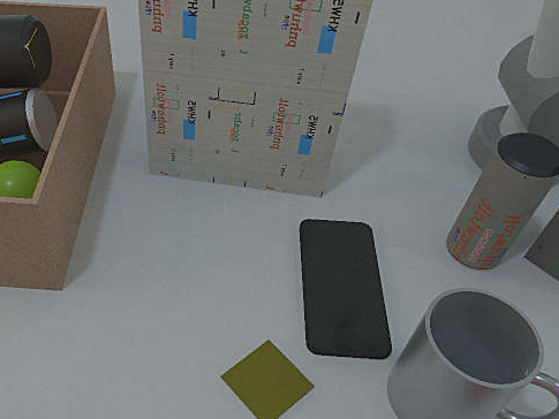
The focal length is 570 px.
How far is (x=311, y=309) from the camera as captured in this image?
0.52 metres

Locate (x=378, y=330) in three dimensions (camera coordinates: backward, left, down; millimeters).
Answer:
(-519, -84, 106)

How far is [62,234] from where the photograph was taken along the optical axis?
501 mm

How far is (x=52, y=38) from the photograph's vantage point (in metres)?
0.64

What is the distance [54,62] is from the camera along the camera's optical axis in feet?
2.18

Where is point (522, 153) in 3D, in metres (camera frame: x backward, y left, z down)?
(-0.504, -0.195, -0.046)

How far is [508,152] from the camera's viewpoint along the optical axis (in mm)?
503

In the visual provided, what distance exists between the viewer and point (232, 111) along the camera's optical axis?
55.1 cm

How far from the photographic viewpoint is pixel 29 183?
20.50 inches

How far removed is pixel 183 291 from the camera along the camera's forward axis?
52.7 cm

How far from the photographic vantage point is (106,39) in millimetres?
635

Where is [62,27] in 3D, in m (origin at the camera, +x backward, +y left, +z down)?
(-0.631, 0.248, -0.210)
